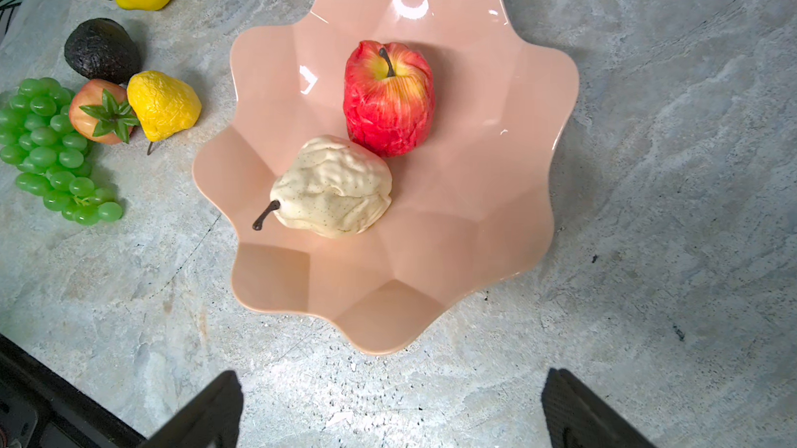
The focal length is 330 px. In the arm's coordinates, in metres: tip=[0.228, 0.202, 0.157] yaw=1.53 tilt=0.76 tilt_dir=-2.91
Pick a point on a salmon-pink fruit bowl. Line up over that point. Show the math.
Salmon-pink fruit bowl: pixel (493, 191)
Going straight down, the gripper lands at: (441, 330)
Error right in the picture ≈ 0.042 m
Error up in the picture ≈ 0.084 m
Picture right, in the arm's axes = (cos(yaw), sin(yaw)) = (cos(1.53), sin(1.53)) = (0.041, 0.999)
Picture up, in the arm's axes = (-sin(yaw), cos(yaw)) = (-0.999, 0.041)
Move = error right × picture right + error up × picture up = 0.042 × (0.041, 0.999) + 0.084 × (-0.999, 0.041) = (-0.082, 0.045) m
Goal = tip + move = (0.228, 0.202) + (-0.082, 0.045) = (0.146, 0.247) m
Length of the move = √((-0.082)² + 0.045²) = 0.094 m
Lined up before moving (within 0.02 m)? 0.094 ≥ 0.02, so no
